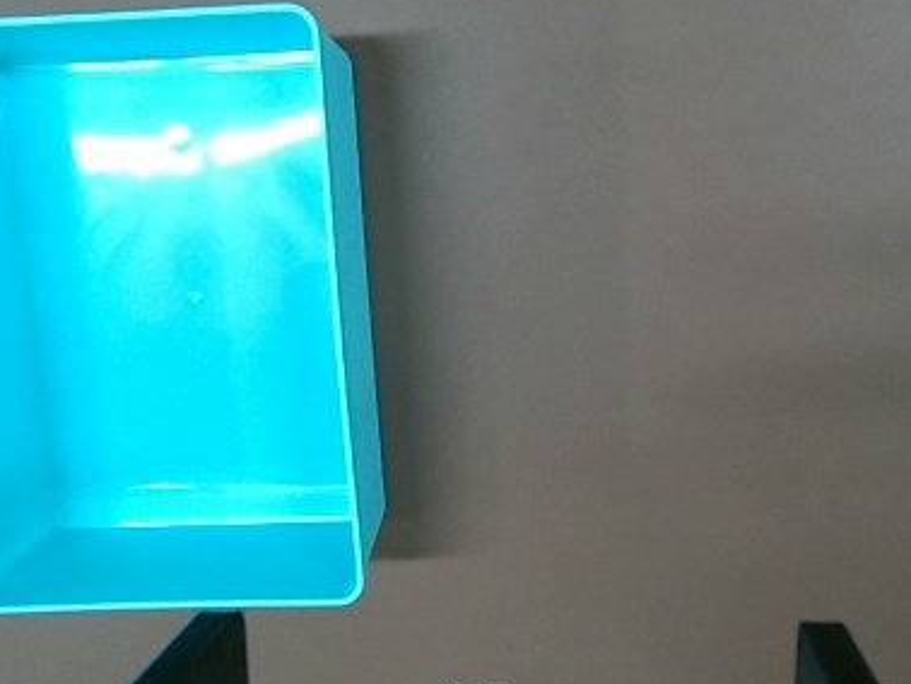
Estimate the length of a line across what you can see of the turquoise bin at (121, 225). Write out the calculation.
Actual span ≈ 32.3 cm
Edge pixels: (98, 14), (141, 607)
Span in pixels = √((141 - 98)² + (607 - 14)²) = 595 px
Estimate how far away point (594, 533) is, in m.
0.612
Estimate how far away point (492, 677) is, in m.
0.630
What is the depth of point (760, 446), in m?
0.601
